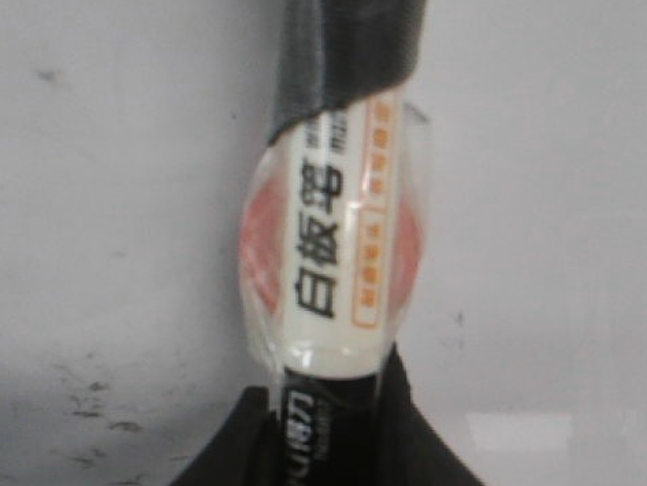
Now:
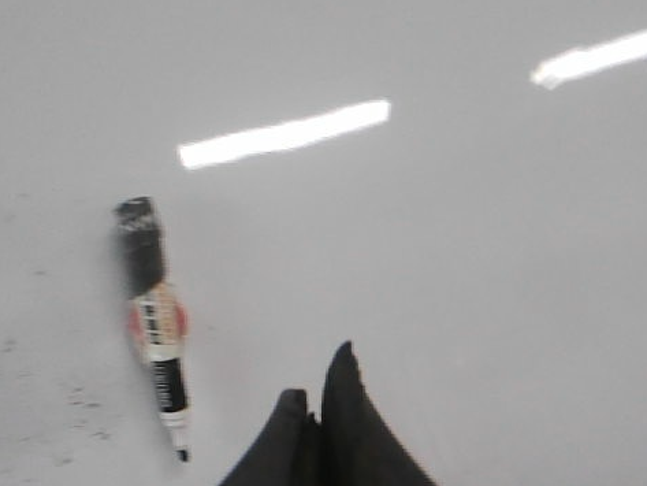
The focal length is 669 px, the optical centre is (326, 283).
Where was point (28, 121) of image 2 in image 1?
out of view
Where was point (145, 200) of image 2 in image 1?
out of view
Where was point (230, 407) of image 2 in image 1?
hidden
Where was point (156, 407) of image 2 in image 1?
hidden
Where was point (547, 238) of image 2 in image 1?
out of view
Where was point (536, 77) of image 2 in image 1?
out of view
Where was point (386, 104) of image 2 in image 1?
out of view
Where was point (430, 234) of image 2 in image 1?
out of view
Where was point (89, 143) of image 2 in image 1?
out of view
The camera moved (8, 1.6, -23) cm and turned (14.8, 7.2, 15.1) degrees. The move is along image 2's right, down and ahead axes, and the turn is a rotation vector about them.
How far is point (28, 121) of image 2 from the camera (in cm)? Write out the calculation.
Match in image 1: out of view, so can't triangulate
Depth by eye ≈ 32.9 cm
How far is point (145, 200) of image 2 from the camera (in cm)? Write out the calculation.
Match in image 1: out of view, so can't triangulate
Depth by eye ≈ 32.6 cm
